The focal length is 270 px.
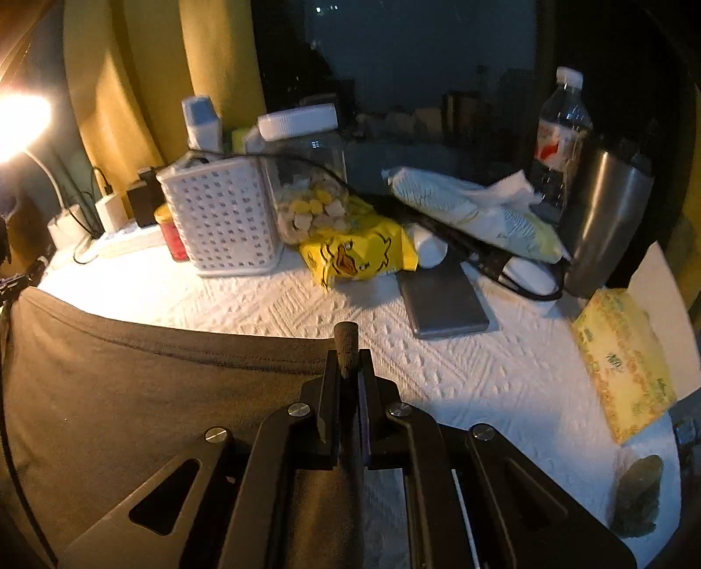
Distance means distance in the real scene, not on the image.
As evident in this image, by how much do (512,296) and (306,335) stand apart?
0.599ft

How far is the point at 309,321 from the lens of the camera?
209 millimetres

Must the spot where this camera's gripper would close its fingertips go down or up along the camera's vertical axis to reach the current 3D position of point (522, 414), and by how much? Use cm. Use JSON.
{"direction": "down", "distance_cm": 4.8}

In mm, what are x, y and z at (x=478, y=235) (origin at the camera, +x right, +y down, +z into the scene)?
(108, -42, 200)

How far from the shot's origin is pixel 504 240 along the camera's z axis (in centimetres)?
19.6

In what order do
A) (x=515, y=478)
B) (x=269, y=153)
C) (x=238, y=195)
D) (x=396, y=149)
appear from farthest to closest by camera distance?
1. (x=396, y=149)
2. (x=238, y=195)
3. (x=269, y=153)
4. (x=515, y=478)

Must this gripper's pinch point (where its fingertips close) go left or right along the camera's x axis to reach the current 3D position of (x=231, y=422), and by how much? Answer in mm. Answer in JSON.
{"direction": "left", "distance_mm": 59}

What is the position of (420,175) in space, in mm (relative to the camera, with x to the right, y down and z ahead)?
(54, -82, 183)

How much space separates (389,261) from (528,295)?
121 millimetres

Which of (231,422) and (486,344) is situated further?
(486,344)

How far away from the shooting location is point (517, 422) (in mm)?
133

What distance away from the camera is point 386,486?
0.381 feet

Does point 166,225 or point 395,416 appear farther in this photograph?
point 166,225

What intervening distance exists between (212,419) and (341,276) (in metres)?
0.148

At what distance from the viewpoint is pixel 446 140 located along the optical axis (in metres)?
0.464

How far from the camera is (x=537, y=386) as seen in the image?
0.147 m

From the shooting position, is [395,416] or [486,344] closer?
[395,416]

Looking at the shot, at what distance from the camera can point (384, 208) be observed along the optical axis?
23.9 cm

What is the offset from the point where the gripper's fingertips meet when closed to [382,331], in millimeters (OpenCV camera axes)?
(26, -3, 68)

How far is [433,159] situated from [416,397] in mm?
482

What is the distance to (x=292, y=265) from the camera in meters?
0.261

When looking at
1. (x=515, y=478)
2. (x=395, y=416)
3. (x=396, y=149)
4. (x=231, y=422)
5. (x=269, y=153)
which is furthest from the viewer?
(x=396, y=149)

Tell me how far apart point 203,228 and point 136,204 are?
6.86 inches

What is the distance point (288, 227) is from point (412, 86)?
1.320 feet

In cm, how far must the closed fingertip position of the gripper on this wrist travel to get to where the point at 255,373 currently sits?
5.0

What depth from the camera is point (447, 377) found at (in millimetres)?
164

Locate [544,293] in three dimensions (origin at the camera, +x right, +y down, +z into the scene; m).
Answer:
(0.172, 0.007, 0.189)
